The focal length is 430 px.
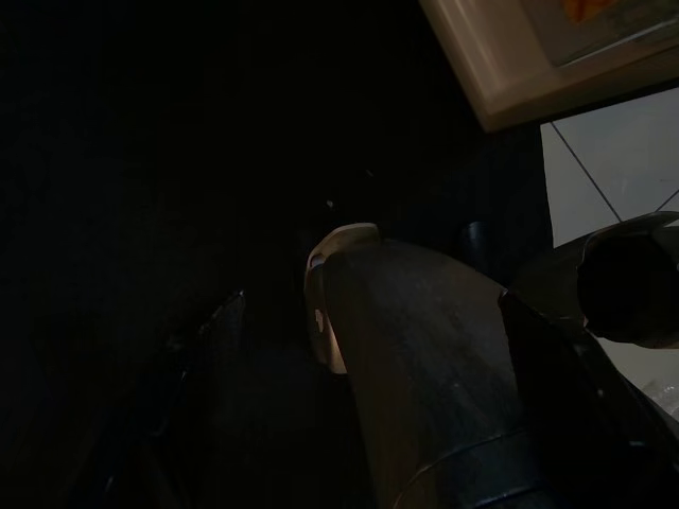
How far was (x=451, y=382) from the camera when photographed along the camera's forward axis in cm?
11.7

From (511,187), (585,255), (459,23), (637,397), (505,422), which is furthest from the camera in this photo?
(511,187)

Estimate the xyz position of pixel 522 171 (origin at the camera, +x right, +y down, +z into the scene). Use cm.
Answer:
(28.1, -13.1, 67.6)

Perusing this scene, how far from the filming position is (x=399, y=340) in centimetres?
13.7

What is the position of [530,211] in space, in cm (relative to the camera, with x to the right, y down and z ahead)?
(29.7, -6.8, 68.2)

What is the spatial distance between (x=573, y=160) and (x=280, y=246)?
0.484 m

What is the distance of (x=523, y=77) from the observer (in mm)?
468

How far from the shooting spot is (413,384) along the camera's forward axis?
0.121 m

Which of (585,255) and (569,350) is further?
(585,255)

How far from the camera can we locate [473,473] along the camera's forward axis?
0.314 ft

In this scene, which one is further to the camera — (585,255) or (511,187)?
(511,187)

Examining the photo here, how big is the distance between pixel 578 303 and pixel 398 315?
9.85 inches

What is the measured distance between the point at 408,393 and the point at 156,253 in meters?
0.535

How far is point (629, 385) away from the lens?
0.074 meters

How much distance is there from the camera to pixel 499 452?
0.097m

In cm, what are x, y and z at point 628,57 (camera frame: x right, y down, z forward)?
(21.9, -15.2, 33.0)

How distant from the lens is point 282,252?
1.978 feet

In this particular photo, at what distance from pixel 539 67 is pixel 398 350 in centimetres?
42.8

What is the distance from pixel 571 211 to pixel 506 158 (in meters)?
0.141

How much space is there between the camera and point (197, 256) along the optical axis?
589mm

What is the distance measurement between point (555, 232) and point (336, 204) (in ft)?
1.175

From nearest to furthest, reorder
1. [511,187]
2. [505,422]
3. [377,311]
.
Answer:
[505,422]
[377,311]
[511,187]

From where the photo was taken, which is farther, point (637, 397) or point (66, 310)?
point (66, 310)
